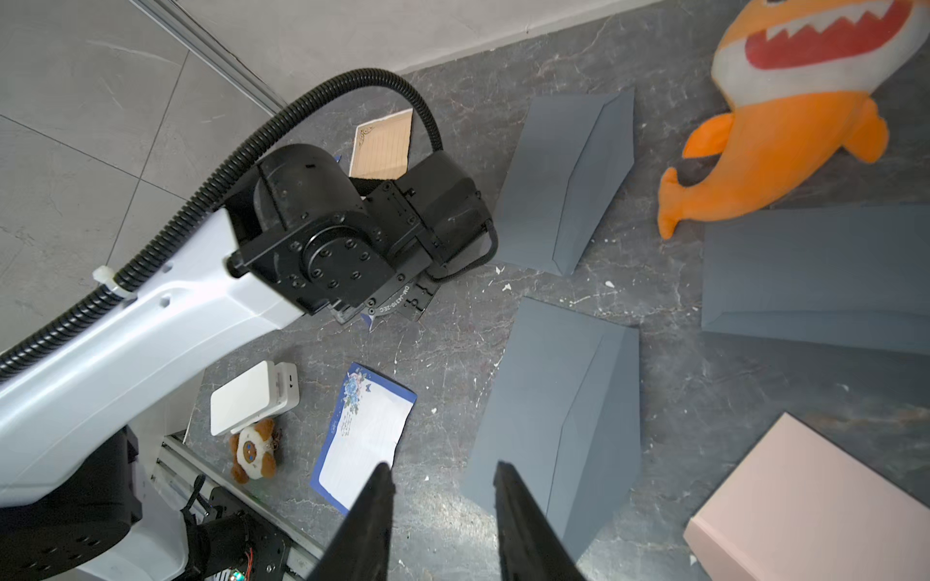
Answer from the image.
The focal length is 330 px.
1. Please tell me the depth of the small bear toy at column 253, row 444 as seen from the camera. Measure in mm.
The distance between the lens and the small bear toy at column 253, row 444 is 485 mm.
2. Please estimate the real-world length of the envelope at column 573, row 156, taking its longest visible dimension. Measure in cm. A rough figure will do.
Along its longest axis, the envelope at column 573, row 156 measures 22 cm.
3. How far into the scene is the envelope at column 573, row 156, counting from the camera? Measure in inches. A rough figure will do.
The range from the camera to the envelope at column 573, row 156 is 16 in.
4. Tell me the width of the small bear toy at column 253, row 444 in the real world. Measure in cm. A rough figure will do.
From the image, the width of the small bear toy at column 253, row 444 is estimated at 6 cm.
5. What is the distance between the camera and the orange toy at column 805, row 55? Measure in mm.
The estimated depth of the orange toy at column 805, row 55 from the camera is 247 mm.
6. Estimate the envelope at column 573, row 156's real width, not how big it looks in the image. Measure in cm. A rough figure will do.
To fit around the envelope at column 573, row 156, the fingers should spread 14 cm.
